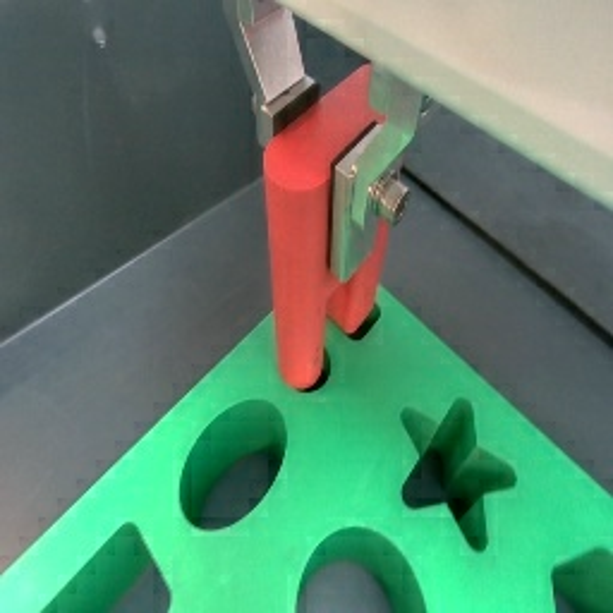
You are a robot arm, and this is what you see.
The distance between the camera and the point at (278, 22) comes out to 4.5 inches.
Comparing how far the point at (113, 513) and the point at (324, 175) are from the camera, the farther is the point at (113, 513).
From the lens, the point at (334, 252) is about 5.1 inches away.
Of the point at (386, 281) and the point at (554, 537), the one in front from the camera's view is the point at (554, 537).
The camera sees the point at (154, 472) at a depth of 6.7 inches.
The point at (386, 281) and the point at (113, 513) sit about 8.7 inches from each other.
